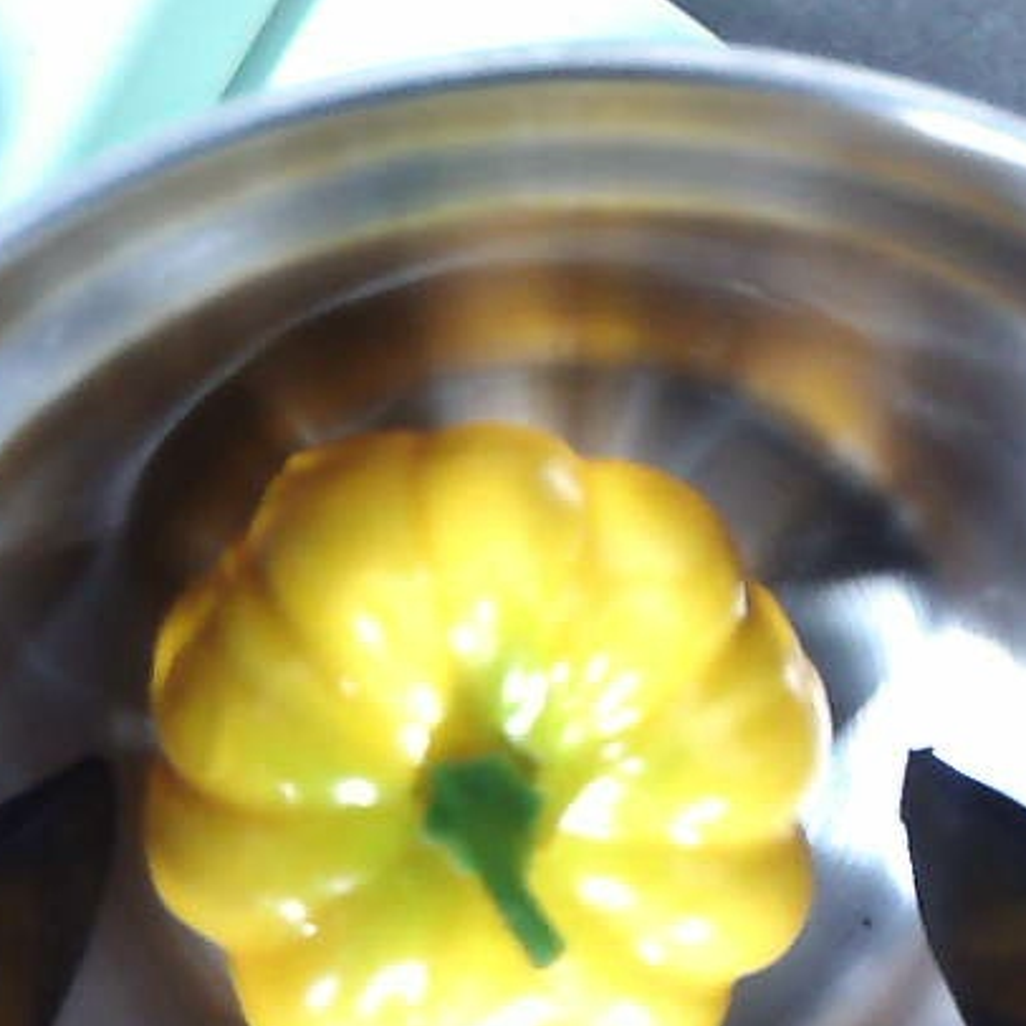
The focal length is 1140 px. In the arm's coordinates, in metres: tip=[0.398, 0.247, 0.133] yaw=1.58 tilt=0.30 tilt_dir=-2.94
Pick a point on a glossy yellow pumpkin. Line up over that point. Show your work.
Glossy yellow pumpkin: at (483, 898)
Spot straight below the gripper: (516, 790)
Error right in the picture ~ -0.003 m
Error up in the picture ~ -0.008 m
Picture right, in the arm's axes = (cos(yaw), sin(yaw)) = (cos(1.58), sin(1.58)) = (-0.009, 1.000)
Picture up, in the arm's axes = (-sin(yaw), cos(yaw)) = (-1.000, -0.009)
Move = error right * picture right + error up * picture up = -0.003 * (-0.009, 1.000) + (-0.008) * (-1.000, -0.009) = (0.008, -0.003) m
New position = tip + move = (0.398, 0.247) + (0.008, -0.003) = (0.406, 0.244) m
Distance to move = sqrt(0.008**2 + (-0.003)**2) = 0.009 m
Already lined up (within 0.02 m)? 0.009 < 0.02, so yes
